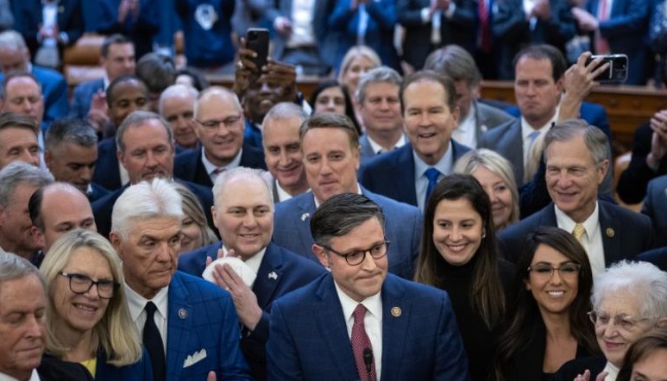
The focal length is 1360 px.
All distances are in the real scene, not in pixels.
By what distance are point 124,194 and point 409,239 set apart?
1.23m

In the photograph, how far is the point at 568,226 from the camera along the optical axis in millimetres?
5518

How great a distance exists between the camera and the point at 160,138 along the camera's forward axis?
628cm

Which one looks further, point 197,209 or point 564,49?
point 564,49

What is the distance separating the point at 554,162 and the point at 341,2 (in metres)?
6.40

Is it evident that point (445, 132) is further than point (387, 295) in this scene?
Yes

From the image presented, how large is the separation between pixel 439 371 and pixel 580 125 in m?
1.55

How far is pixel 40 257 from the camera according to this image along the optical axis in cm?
531

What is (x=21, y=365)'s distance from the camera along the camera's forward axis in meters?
3.82

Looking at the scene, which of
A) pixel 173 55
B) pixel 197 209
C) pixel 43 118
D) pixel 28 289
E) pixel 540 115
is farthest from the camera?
pixel 173 55

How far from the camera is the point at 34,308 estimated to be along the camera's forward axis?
3878 mm

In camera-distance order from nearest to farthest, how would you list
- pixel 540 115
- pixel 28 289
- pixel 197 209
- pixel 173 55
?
pixel 28 289 → pixel 197 209 → pixel 540 115 → pixel 173 55

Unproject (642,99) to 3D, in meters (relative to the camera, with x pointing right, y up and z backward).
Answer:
(2.23, 0.66, -9.80)

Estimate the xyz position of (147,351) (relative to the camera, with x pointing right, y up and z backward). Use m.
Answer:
(-0.61, -0.53, -4.46)

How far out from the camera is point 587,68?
239 inches

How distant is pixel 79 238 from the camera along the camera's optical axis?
436 cm

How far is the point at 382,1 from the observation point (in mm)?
11373

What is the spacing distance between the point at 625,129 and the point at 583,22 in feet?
2.85

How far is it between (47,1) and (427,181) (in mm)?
7457

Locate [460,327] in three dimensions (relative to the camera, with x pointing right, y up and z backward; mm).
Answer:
(461, -497, -4925)

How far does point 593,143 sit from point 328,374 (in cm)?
174

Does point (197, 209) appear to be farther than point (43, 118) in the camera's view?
No

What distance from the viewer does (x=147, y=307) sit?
454 centimetres
